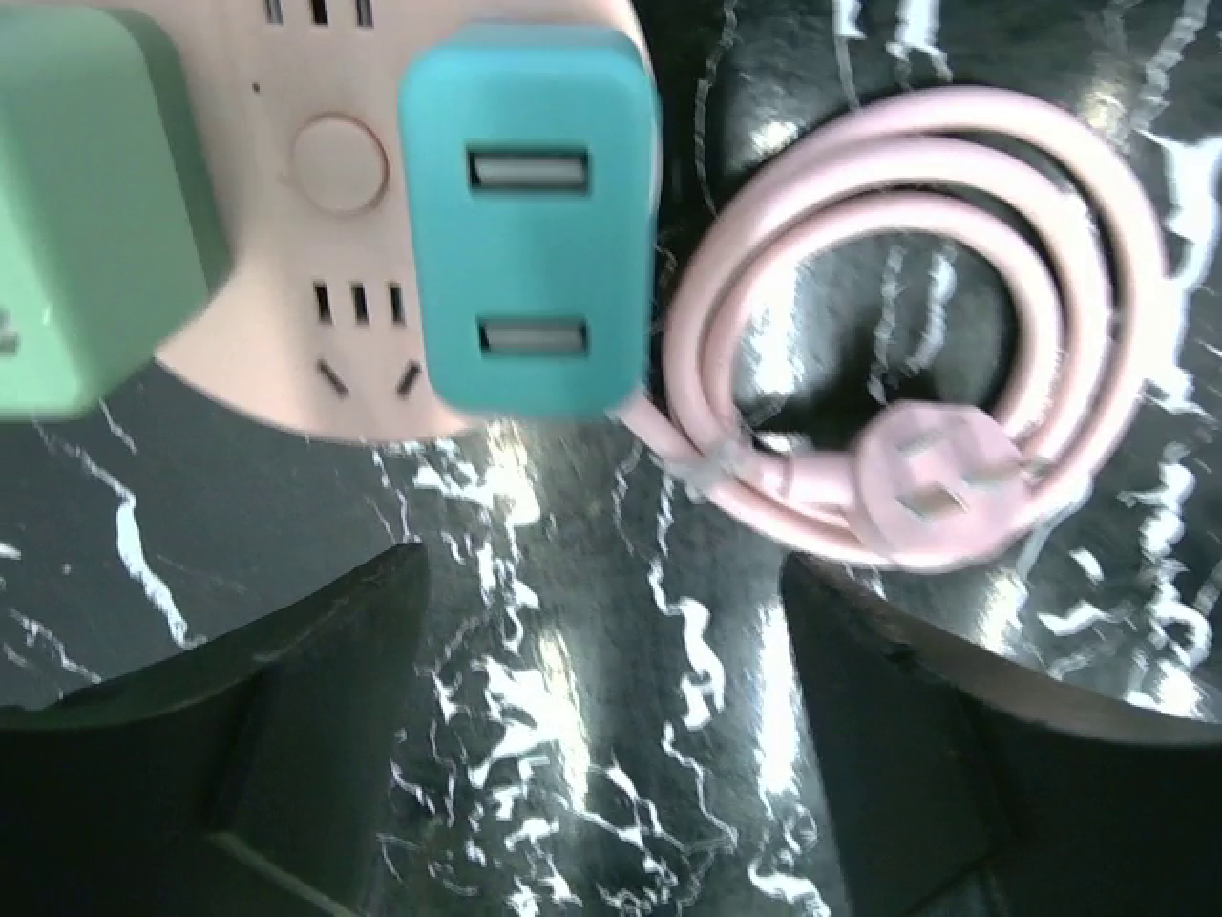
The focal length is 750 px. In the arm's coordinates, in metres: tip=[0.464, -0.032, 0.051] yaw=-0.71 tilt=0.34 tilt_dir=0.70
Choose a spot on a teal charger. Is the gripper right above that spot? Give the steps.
Teal charger: pixel (527, 123)
Spot straight below the gripper: (597, 470)
Gap right in the picture ≈ -0.009 m
Gap up in the picture ≈ 0.084 m
Picture right, in the arm's axes = (cos(yaw), sin(yaw)) = (cos(-0.71), sin(-0.71)) = (0.758, -0.652)
Picture up, in the arm's axes = (-sin(yaw), cos(yaw)) = (0.652, 0.758)
Move = gap right × picture right + gap up × picture up = -0.009 × (0.758, -0.652) + 0.084 × (0.652, 0.758) = (0.048, 0.070) m
New position = tip + move = (0.464, -0.032) + (0.048, 0.070) = (0.512, 0.038) m
Distance to move = √(0.048² + 0.070²) = 0.085 m
Lined up (within 0.02 m)? 0.085 ≥ 0.02, so no
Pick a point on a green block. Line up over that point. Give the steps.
Green block: pixel (111, 237)
Spot straight below the gripper: (597, 470)
Gap right in the picture ≈ -0.056 m
Gap up in the picture ≈ 0.072 m
Picture right, in the arm's axes = (cos(yaw), sin(yaw)) = (cos(-0.71), sin(-0.71)) = (0.758, -0.652)
Picture up, in the arm's axes = (-sin(yaw), cos(yaw)) = (0.652, 0.758)
Move = gap right × picture right + gap up × picture up = -0.056 × (0.758, -0.652) + 0.072 × (0.652, 0.758) = (0.004, 0.091) m
New position = tip + move = (0.464, -0.032) + (0.004, 0.091) = (0.468, 0.059) m
Distance to move = √(0.004² + 0.091²) = 0.091 m
Lined up already (within 0.02 m)? 0.091 ≥ 0.02, so no
